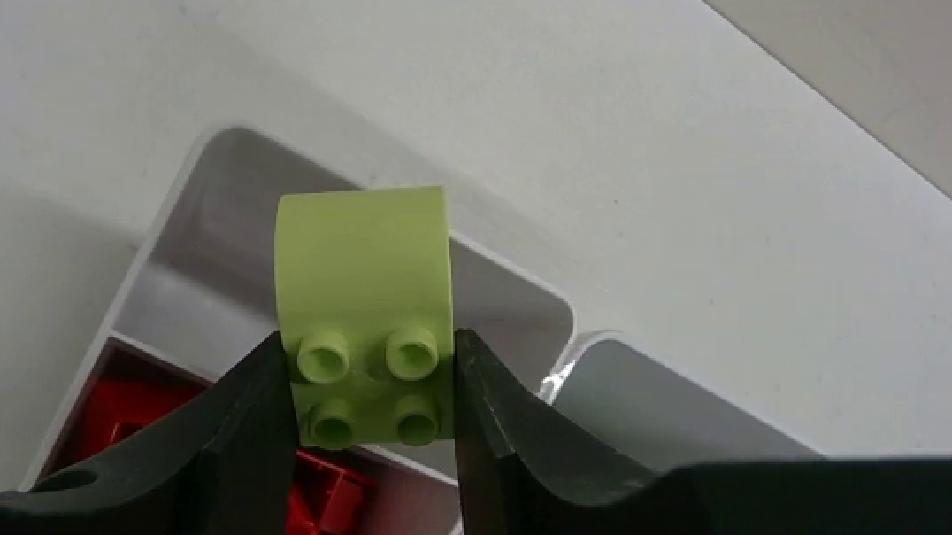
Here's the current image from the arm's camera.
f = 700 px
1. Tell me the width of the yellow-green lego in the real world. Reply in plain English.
Something like 3.2 centimetres.
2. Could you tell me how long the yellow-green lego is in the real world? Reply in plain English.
Looks like 4.9 centimetres.
